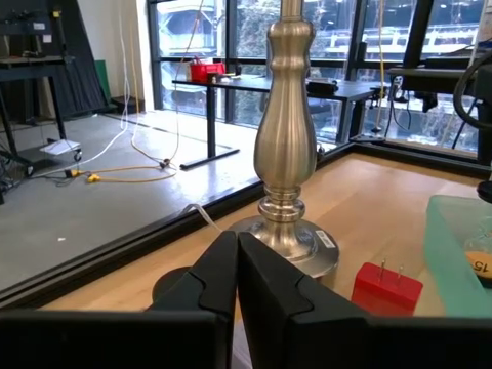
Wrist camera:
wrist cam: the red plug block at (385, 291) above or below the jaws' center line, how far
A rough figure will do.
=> 11cm down
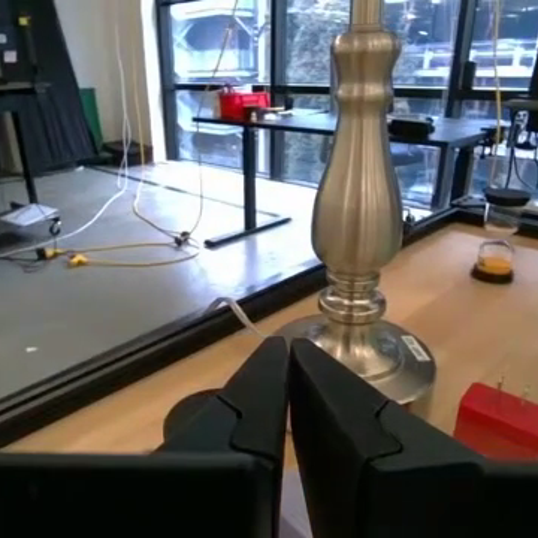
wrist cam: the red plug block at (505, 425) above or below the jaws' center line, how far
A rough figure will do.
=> 11cm down
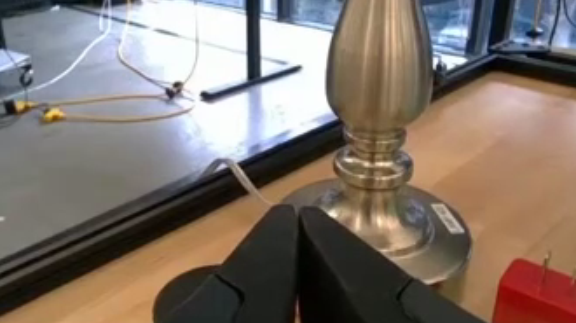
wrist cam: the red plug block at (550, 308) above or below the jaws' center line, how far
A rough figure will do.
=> 11cm down
